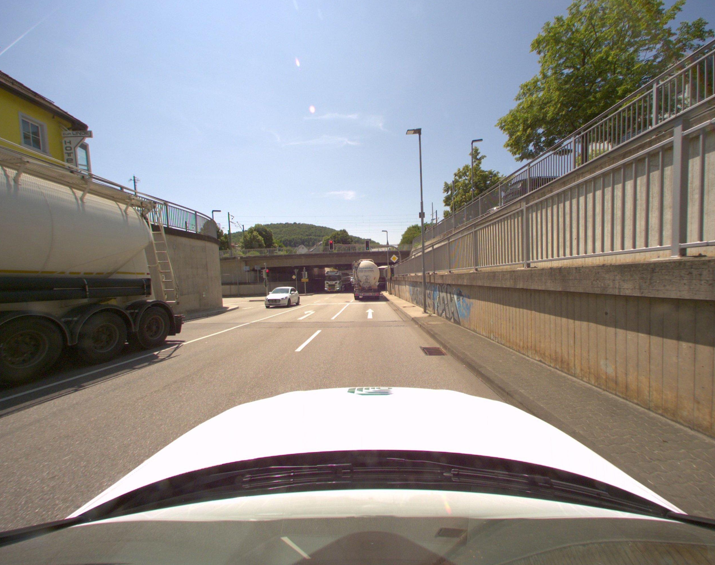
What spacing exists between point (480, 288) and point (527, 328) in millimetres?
2053

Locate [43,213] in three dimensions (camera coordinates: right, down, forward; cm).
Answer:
(-537, -117, 490)

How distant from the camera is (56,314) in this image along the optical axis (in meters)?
5.05

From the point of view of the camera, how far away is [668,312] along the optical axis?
97.6 inches

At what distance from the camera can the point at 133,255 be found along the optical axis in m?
6.63

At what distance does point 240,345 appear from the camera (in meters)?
7.37

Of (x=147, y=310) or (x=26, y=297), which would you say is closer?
(x=26, y=297)

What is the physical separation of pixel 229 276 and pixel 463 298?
4482 cm

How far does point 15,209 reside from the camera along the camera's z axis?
177 inches

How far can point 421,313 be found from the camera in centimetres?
1238

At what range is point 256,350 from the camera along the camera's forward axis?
6601mm

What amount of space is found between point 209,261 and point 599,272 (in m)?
19.1

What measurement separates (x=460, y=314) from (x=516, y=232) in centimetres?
380

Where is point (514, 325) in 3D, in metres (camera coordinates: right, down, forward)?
(3.07, 0.83, 5.27)

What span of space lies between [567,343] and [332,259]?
45202 mm

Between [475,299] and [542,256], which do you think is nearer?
[542,256]

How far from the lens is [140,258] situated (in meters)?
6.92

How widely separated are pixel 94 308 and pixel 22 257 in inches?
72.7

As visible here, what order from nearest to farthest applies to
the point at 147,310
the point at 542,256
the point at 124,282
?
the point at 542,256
the point at 124,282
the point at 147,310

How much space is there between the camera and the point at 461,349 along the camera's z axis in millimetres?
5753

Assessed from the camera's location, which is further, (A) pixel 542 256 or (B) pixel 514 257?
(B) pixel 514 257

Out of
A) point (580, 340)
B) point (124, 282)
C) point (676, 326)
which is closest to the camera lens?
point (676, 326)

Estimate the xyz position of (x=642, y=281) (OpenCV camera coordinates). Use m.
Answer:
(2.80, -0.01, 2.61)
